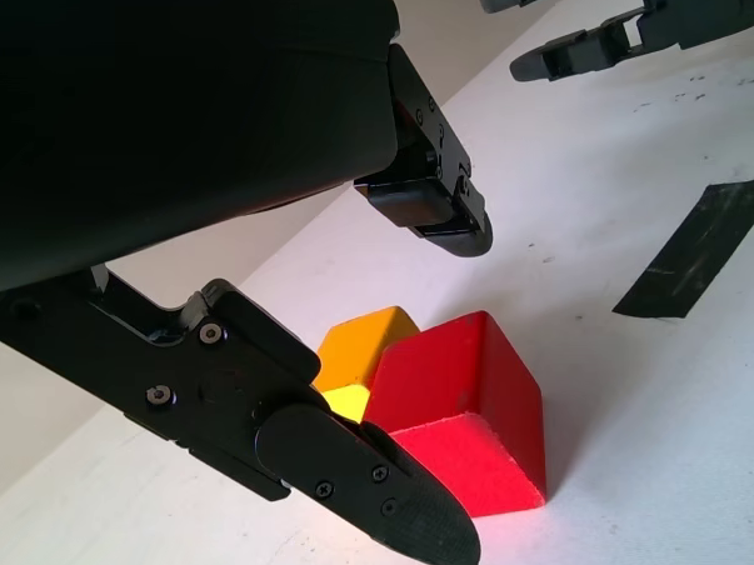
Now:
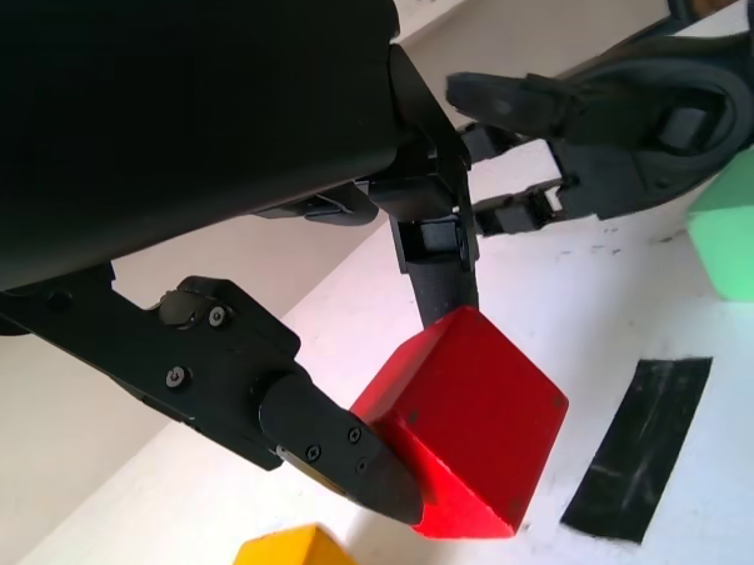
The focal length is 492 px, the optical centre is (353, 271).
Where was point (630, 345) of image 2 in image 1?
[701, 175]
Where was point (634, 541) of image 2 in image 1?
[679, 317]
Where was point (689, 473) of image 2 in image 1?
[740, 265]
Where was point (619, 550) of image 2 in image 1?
[664, 323]
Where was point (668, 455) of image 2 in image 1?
[722, 254]
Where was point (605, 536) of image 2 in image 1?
[652, 317]
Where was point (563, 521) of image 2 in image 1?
[614, 311]
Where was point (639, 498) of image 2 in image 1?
[690, 286]
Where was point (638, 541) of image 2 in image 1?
[682, 316]
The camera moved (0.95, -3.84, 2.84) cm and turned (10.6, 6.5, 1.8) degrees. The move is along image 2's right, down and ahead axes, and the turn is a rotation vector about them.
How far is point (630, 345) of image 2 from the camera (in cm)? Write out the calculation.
In image 1: (701, 175)
Lens distortion: small
Corrected for the turn = (701, 175) rotated by (-10.6, -6.5, -1.8) degrees = (616, 262)
Disparity in y = 262 - 345 = -83 px
Pixels from centre = 262 - 271 = -9 px
Depth = (focal length * move down - pixels from centre * move ahead) / disparity = (492 * (-3.84) - (-9) * 2.84) / (-83) = (-1889.28 - (-25.56)) / (-83) = -1863.72 / (-83) = 22.5 cm
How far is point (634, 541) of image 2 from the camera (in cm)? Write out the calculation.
In image 1: (679, 317)
Lens distortion: small
Corrected for the turn = (679, 317) rotated by (-10.6, -6.5, -1.8) degrees = (615, 396)
Disparity in y = 396 - 541 = -145 px
Pixels from centre = 396 - 271 = 125 px
Depth = (focal length * move down - pixels from centre * move ahead) / disparity = (492 * (-3.84) - 125 * 2.84) / (-145) = (-1889.28 - 355) / (-145) = -2244.28 / (-145) = 15.5 cm
